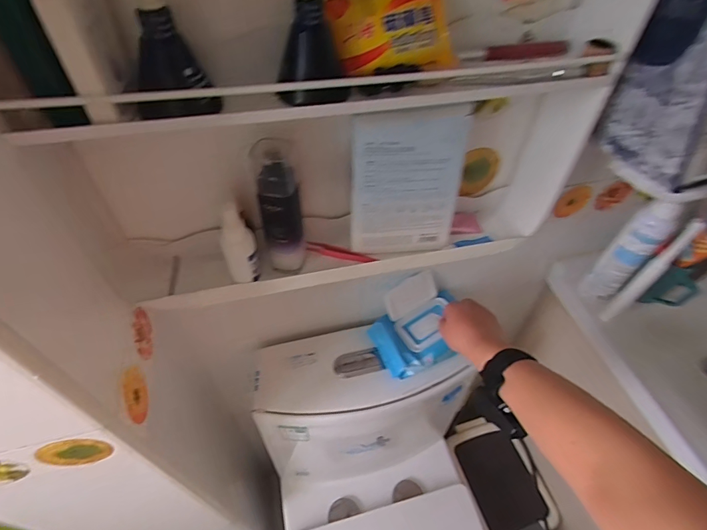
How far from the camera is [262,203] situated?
0.409 meters

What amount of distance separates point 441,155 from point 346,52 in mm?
150

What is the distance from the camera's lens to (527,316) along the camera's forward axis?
2.719 feet

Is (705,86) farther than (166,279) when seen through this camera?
No

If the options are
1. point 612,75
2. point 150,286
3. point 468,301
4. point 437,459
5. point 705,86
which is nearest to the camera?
point 705,86

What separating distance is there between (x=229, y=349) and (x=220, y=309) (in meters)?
0.088

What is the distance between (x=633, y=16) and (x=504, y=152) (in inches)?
8.05

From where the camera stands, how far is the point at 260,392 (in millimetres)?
626

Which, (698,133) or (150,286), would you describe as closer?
(698,133)

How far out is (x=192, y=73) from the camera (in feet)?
0.957

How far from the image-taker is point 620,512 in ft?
0.950

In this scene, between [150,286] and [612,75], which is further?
[150,286]

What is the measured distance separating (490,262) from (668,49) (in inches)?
22.39

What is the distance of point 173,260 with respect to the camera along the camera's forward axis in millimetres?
490

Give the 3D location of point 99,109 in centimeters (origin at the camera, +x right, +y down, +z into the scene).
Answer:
(-18.1, -11.1, 28.1)

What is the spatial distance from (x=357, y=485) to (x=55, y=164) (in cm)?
81.6

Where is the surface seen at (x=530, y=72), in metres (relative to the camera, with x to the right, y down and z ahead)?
(0.155, -0.169, 0.346)

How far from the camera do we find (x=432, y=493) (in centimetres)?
82.1

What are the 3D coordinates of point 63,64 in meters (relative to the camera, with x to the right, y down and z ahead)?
(-0.190, -0.131, 0.258)

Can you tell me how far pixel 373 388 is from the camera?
659 millimetres

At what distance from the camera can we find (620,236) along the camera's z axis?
60.4 cm

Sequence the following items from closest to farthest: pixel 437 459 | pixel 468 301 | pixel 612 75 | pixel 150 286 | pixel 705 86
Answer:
pixel 705 86 → pixel 612 75 → pixel 150 286 → pixel 468 301 → pixel 437 459

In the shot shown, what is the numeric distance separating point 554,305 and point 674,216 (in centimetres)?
26.2
